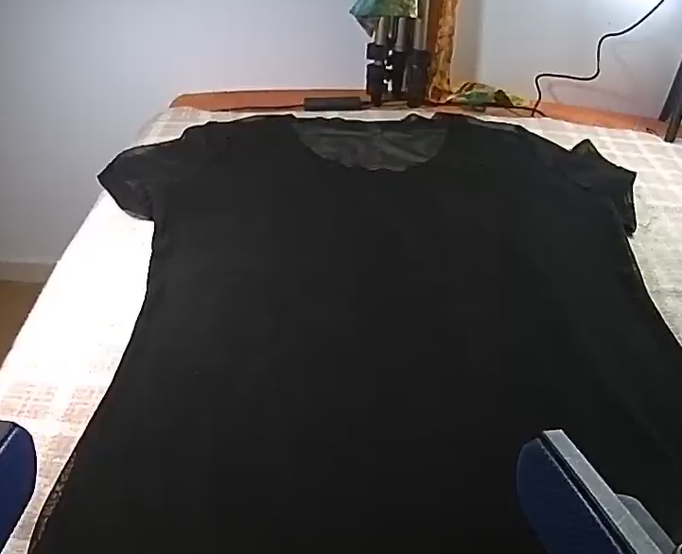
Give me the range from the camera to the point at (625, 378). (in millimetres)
The depth is 350 millimetres.
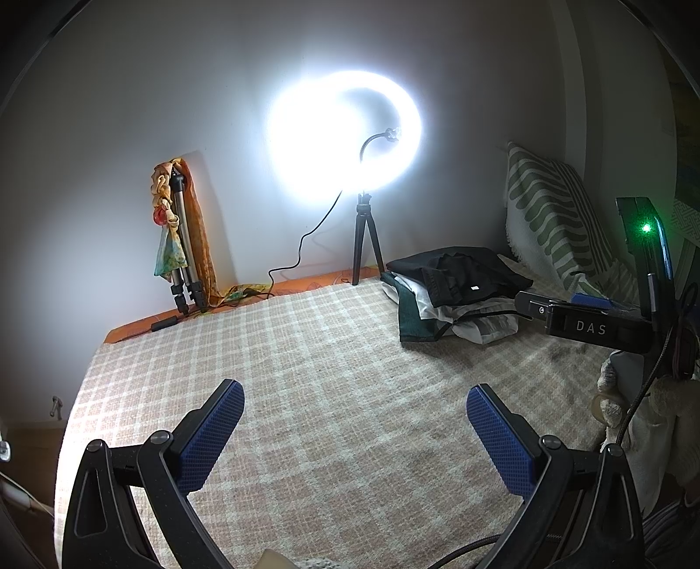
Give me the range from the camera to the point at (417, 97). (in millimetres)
The depth is 540 millimetres.
